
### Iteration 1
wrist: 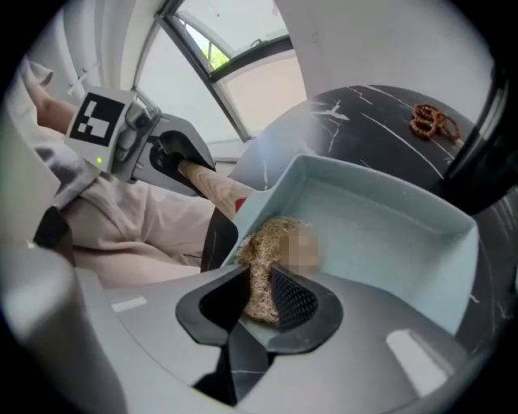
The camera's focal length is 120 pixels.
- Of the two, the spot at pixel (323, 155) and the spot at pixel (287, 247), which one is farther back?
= spot at pixel (323, 155)
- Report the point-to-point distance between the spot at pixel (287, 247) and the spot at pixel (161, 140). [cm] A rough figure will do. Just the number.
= 21
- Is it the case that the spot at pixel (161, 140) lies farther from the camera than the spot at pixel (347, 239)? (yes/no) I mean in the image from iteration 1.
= yes

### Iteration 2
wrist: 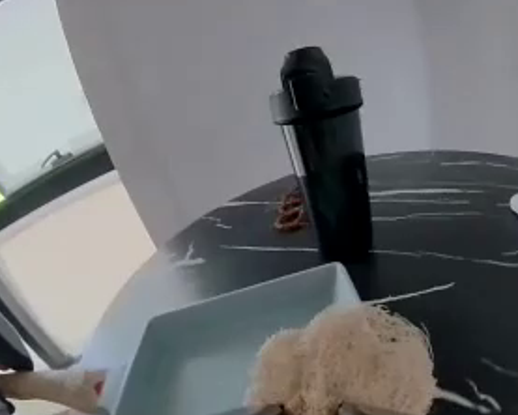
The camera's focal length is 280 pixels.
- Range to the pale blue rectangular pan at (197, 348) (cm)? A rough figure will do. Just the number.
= 25
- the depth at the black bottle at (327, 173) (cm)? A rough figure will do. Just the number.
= 27
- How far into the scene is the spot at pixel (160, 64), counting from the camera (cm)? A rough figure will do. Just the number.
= 76
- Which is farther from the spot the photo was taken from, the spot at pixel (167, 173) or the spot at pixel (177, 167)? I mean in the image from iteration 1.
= spot at pixel (177, 167)
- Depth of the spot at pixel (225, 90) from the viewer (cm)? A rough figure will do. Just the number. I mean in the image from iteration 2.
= 81
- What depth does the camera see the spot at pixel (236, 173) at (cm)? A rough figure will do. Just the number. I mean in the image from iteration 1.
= 21
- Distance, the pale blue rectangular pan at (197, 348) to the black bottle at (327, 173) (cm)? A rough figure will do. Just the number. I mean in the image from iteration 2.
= 21
